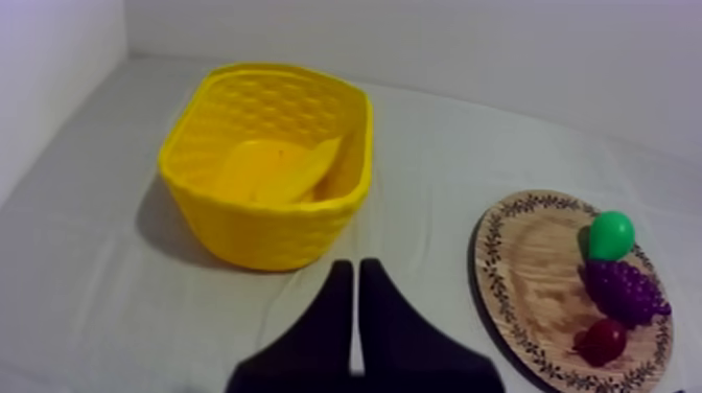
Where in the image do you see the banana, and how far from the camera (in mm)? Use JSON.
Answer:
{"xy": [285, 172], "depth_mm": 497}

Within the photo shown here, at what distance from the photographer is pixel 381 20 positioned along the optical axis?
633mm

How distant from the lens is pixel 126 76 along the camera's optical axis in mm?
616

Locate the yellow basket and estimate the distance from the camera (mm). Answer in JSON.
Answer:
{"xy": [199, 204], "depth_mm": 320}

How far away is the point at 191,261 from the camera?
400 millimetres

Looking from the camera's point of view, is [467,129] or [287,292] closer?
[287,292]

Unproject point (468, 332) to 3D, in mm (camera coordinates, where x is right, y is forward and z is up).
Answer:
(123, 392, -138)

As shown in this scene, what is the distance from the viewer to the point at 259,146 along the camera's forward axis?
52.3 cm

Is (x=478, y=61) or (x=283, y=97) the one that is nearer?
(x=283, y=97)

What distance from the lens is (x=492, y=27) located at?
62.7 centimetres

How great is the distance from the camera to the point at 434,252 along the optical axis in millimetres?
466

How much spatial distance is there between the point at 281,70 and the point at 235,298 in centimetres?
27.3

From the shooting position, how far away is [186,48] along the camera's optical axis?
26.15 inches

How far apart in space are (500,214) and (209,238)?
1.183 ft

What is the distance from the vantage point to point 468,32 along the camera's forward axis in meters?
0.638

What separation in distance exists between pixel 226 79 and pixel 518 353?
1.463 ft

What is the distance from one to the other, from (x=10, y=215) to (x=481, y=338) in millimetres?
579

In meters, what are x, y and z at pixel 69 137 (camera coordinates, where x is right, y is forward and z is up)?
(-0.416, 0.488, 0.092)

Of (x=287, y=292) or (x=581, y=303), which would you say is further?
(x=581, y=303)
